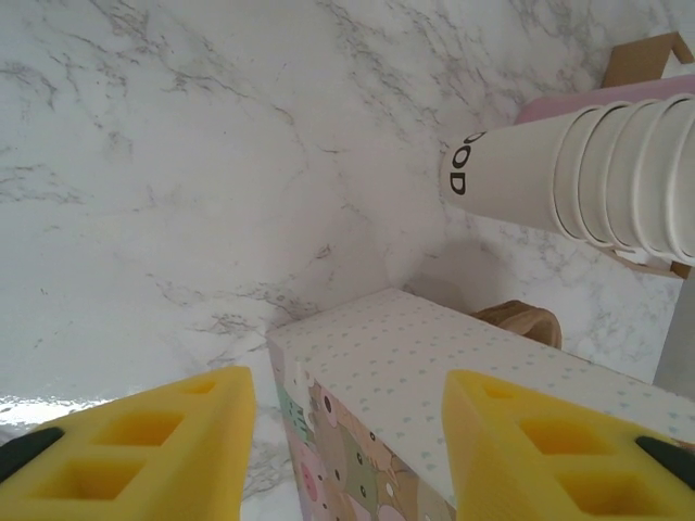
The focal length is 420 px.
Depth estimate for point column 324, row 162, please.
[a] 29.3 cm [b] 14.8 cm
[a]

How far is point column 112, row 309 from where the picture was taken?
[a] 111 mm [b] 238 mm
[b]

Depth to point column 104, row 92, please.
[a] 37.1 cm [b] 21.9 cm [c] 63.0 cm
[b]

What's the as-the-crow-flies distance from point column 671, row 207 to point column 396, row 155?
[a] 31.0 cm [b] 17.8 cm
[b]

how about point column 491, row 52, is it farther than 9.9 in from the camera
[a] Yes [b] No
[a]

